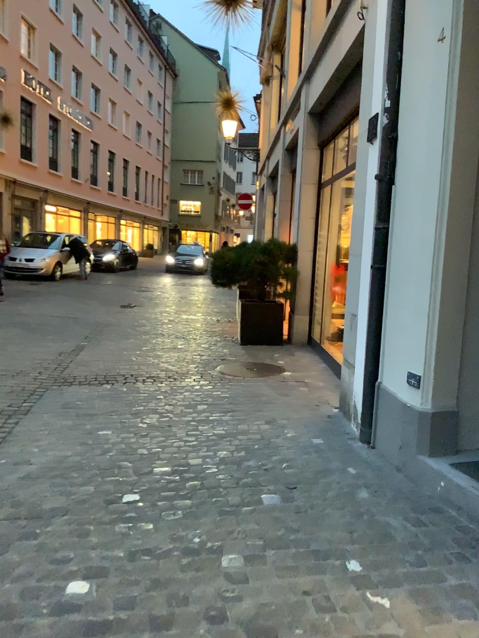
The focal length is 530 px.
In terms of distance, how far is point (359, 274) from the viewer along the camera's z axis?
12.9 ft

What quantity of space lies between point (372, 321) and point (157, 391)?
2.07 meters

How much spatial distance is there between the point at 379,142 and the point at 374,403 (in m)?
1.73

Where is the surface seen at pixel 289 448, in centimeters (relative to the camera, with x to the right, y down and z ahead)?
(33, 89, 344)

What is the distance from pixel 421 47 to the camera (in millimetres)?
3008

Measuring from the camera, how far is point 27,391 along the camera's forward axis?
4523 mm

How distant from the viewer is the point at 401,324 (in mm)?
3170

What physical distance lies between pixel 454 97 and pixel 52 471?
2942 millimetres

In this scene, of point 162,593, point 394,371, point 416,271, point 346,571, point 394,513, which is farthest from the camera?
point 394,371

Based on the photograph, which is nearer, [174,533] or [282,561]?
[282,561]

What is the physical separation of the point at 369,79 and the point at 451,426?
2.52 meters

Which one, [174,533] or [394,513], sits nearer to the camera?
[174,533]

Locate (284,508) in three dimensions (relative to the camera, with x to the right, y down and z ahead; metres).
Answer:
(0.23, 0.97, 2.62)

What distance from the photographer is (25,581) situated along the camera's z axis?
2.02 metres

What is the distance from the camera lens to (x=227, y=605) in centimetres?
189

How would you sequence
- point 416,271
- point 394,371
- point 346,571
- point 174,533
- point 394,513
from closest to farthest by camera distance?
point 346,571
point 174,533
point 394,513
point 416,271
point 394,371

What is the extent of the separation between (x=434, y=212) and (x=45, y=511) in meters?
2.47

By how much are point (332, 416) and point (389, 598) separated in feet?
7.30

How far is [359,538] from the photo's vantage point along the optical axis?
235 cm

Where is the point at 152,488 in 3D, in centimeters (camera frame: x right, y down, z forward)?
(-46, 94, 281)

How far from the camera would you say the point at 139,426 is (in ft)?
12.5

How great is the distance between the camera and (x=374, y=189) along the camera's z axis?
11.9 ft

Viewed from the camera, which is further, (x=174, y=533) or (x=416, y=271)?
(x=416, y=271)
